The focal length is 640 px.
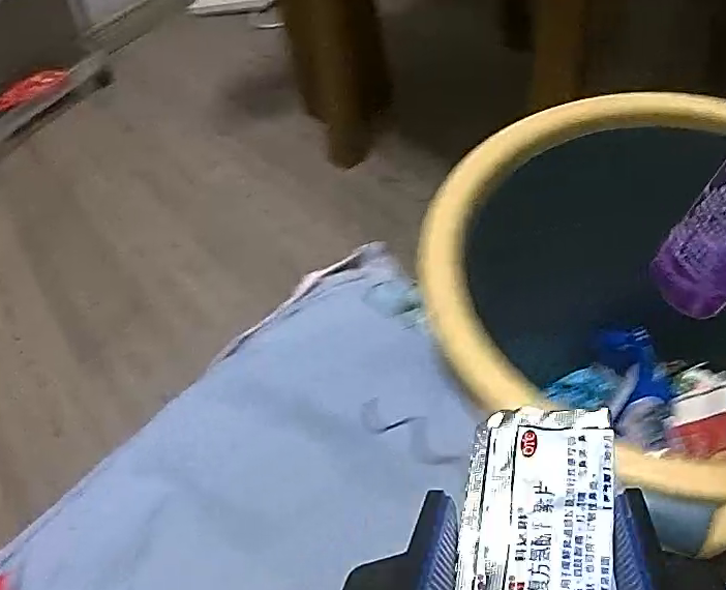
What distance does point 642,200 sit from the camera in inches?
14.93

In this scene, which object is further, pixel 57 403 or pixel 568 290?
pixel 57 403

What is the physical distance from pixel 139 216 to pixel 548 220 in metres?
0.638

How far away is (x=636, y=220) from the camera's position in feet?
1.290

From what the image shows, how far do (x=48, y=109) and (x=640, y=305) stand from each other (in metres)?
1.208

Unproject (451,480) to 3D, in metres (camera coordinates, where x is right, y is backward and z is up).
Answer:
(0.033, -0.236, -0.071)

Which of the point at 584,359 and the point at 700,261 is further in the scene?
the point at 584,359

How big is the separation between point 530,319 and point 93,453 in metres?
0.457

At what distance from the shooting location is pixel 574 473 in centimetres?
11.6

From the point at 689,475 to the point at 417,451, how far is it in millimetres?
105

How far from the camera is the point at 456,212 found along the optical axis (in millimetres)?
305

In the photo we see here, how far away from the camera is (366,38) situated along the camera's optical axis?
2.554 feet

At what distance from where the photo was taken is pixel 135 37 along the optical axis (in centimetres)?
135.4

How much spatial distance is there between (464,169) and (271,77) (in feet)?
2.618

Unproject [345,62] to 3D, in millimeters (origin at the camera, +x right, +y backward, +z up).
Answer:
(-31, -717, 270)

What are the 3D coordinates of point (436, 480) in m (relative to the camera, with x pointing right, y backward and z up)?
(0.027, -0.237, -0.071)

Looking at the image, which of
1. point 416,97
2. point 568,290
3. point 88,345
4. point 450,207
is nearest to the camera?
point 450,207

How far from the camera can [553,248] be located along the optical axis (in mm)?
391

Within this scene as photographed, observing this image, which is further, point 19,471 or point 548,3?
point 19,471

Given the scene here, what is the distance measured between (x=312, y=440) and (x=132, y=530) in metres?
0.095

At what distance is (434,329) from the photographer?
265 mm

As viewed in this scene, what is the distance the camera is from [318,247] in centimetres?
71.4

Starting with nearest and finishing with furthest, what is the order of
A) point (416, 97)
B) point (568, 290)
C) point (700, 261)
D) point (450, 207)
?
point (700, 261), point (450, 207), point (568, 290), point (416, 97)
